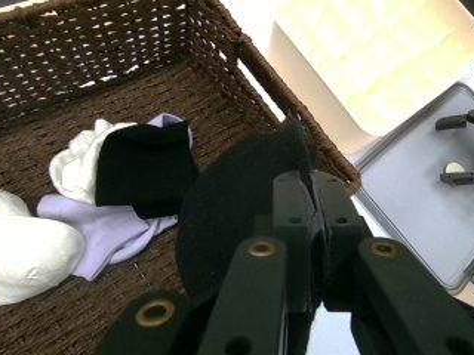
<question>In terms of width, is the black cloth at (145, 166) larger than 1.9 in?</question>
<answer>Yes</answer>
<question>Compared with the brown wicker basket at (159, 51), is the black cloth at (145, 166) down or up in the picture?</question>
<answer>Down</answer>
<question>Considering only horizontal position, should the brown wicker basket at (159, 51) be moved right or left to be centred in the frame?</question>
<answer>Right</answer>
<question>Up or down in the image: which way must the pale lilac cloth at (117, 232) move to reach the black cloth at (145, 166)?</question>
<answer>Up</answer>
